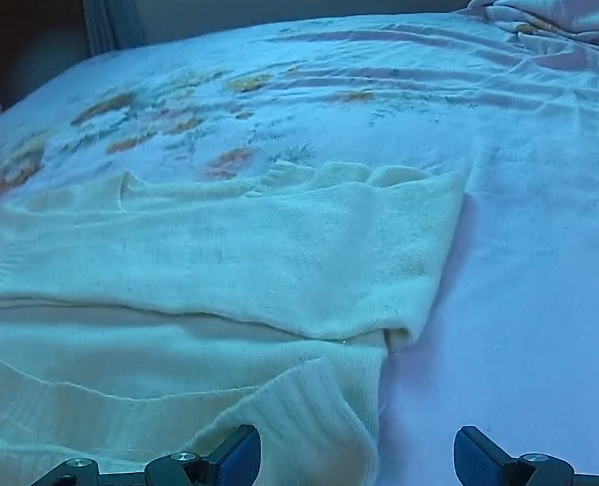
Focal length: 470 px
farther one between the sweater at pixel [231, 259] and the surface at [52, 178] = surface at [52, 178]
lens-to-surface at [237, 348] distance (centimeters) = 23.0
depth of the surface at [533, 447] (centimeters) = 16.3
